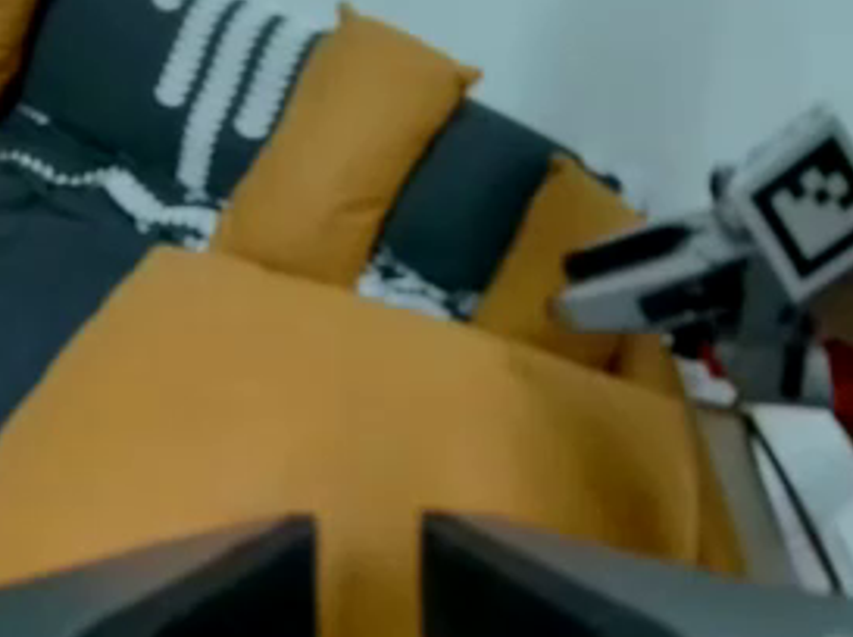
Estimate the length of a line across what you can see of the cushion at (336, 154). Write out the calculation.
Real size ≈ 15.1 cm
Edge pixels: (280, 123), (397, 188)
Apparent size = √((397 − 280)² + (188 − 123)²) = 134 px
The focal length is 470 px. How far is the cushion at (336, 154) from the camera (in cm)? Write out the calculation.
Depth = focal length × real size / apparent size = 470 × 15.1 / 134 = 53.0 cm
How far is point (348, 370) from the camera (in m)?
0.336
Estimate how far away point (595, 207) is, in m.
0.518
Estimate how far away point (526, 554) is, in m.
0.075
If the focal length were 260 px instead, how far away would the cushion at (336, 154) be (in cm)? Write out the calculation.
Depth = focal length × real size / apparent size = 260 × 15.1 / 134 = 29.3 cm
